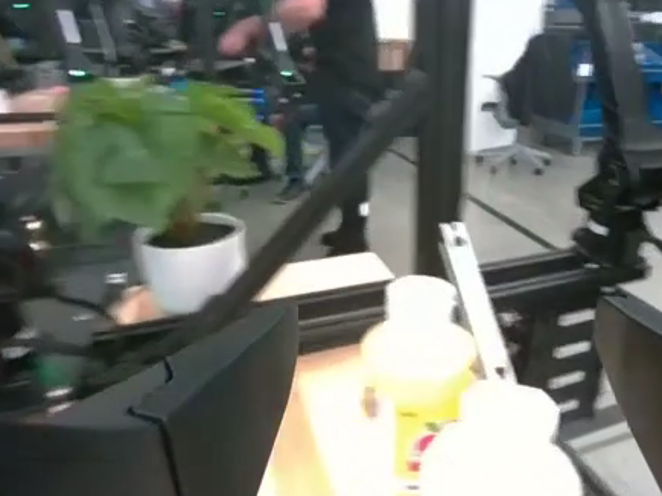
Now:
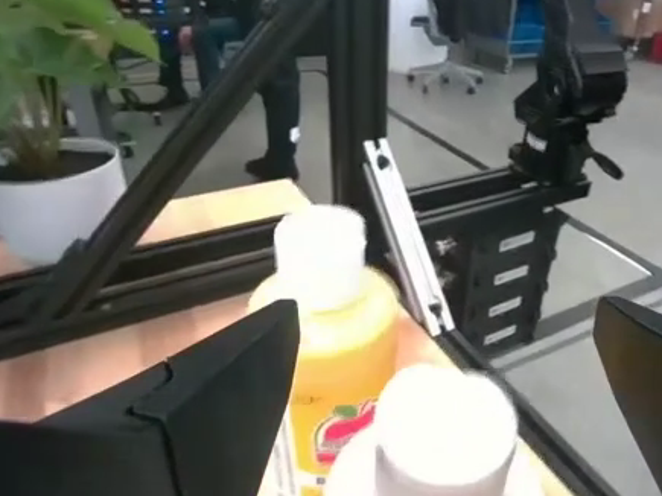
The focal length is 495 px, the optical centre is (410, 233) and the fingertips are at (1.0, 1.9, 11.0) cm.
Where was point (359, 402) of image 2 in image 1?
[444, 421]
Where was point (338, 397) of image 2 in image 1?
[430, 415]
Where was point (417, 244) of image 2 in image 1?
[487, 313]
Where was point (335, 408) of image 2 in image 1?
[427, 424]
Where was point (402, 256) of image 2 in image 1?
[473, 323]
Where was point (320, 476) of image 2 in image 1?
[410, 483]
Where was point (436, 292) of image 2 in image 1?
[502, 357]
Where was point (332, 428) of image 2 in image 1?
[423, 440]
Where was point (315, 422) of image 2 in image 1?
[411, 435]
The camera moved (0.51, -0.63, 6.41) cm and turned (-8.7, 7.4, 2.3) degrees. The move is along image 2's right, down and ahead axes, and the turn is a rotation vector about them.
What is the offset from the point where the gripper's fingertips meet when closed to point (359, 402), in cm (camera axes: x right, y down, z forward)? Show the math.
Match in image 1: (444, 421)
Lens distortion: small
Without the rotation = (444, 421) rotated by (8.7, -7.4, -2.3) degrees = (386, 339)
Disparity in y = 339 - 402 = -63 px
Pixels from centre = 339 - 233 = 106 px
Depth = (focal length * move down - pixels from centre * move ahead) / disparity = (495 * (-0.63) - 106 * 6.41) / (-63) = (-311.85 - 679.46) / (-63) = -991.31 / (-63) = 15.7 cm
Right of the camera = (x - centre x) * depth / focal length = (359 - 410) * 15.7 / 495 = -1.6 cm
Down from the camera = (y - centre y) * depth / focal length = (402 - 233) * 15.7 / 495 = 5.4 cm
From the fingertips = (right, down, depth) - fingertips = (-1.6, 5.4, 15.7) - (1.0, 1.9, 11.0) = (-2.6, 3.5, 4.7) cm
Would the fingertips close on that exact spot? no
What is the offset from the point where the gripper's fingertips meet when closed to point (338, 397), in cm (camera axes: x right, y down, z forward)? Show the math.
Match in image 1: (430, 415)
Lens distortion: small
Without the rotation = (430, 415) rotated by (8.7, -7.4, -2.3) degrees = (372, 334)
Disparity in y = 334 - 397 = -63 px
Pixels from centre = 334 - 233 = 101 px
Depth = (focal length * move down - pixels from centre * move ahead) / disparity = (495 * (-0.63) - 101 * 6.41) / (-63) = (-311.85 - 647.41) / (-63) = -959.26 / (-63) = 15.2 cm
Right of the camera = (x - centre x) * depth / focal length = (338 - 410) * 15.2 / 495 = -2.2 cm
Down from the camera = (y - centre y) * depth / focal length = (397 - 233) * 15.2 / 495 = 5.0 cm
From the fingertips = (right, down, depth) - fingertips = (-2.2, 5.0, 15.2) - (1.0, 1.9, 11.0) = (-3.2, 3.1, 4.2) cm
Would the fingertips close on that exact spot? no
